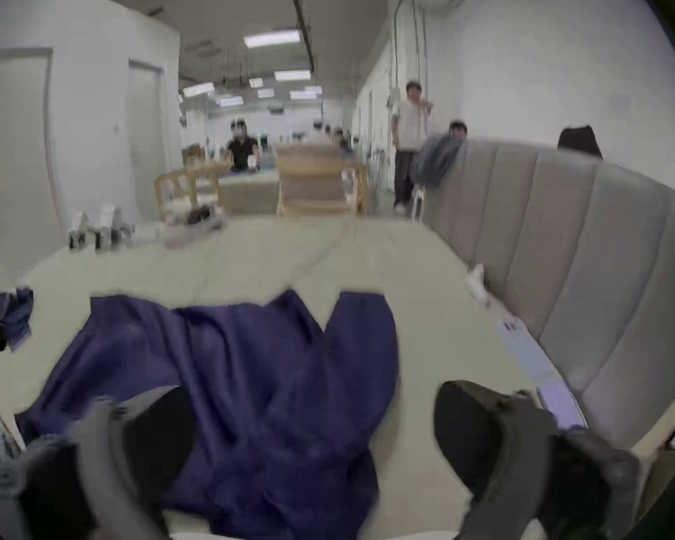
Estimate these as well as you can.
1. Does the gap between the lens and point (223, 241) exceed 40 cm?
yes
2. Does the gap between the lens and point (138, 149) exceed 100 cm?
yes
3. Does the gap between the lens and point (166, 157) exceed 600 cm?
no
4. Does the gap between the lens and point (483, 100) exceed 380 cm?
no
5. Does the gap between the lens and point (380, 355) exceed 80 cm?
no
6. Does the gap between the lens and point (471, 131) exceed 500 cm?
no
